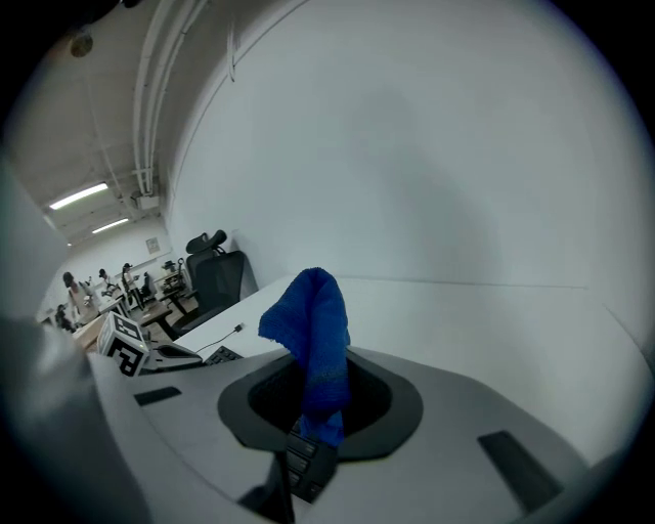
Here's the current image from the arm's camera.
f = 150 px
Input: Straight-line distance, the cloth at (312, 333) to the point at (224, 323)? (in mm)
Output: 485
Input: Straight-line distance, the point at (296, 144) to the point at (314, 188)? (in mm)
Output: 190
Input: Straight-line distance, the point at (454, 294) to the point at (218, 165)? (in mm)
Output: 1380
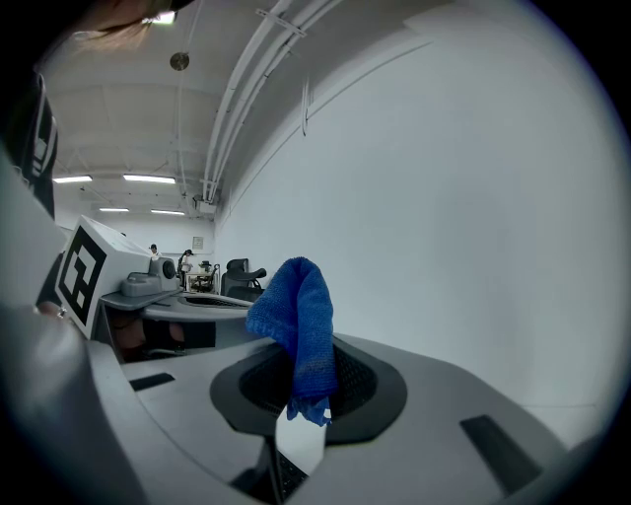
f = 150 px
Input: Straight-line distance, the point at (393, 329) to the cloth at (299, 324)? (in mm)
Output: 478
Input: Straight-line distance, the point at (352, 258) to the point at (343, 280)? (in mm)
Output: 99
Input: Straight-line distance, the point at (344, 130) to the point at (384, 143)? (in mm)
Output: 256
